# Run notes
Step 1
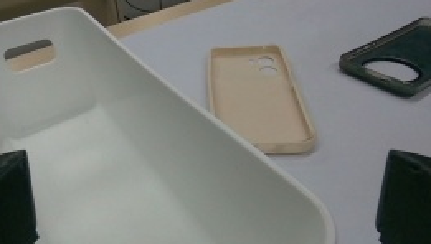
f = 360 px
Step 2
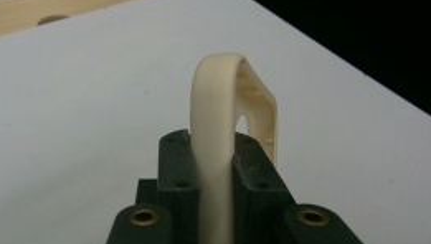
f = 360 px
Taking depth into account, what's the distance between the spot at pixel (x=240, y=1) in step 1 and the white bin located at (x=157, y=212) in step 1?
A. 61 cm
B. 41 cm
B

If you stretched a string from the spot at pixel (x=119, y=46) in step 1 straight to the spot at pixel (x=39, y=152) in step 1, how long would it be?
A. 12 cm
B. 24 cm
A

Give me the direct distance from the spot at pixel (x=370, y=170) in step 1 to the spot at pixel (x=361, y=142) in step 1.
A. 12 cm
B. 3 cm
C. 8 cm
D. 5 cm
B

